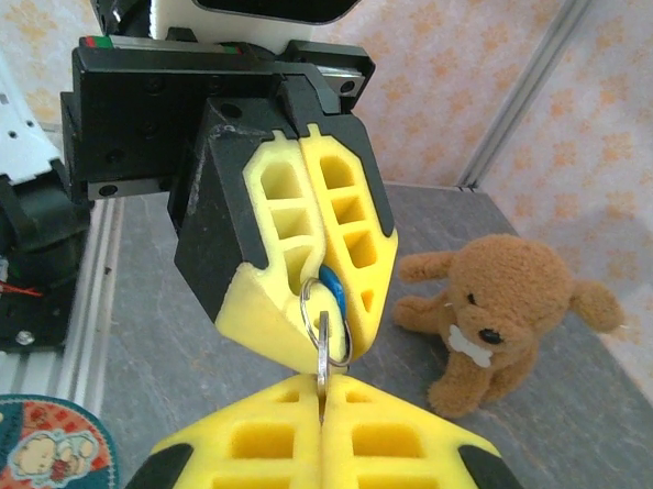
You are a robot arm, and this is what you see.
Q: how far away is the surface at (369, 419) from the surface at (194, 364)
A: 16.8 inches
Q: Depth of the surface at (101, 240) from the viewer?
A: 21.4 inches
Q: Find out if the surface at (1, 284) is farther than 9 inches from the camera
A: yes
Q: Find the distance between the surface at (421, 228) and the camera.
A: 29.9 inches
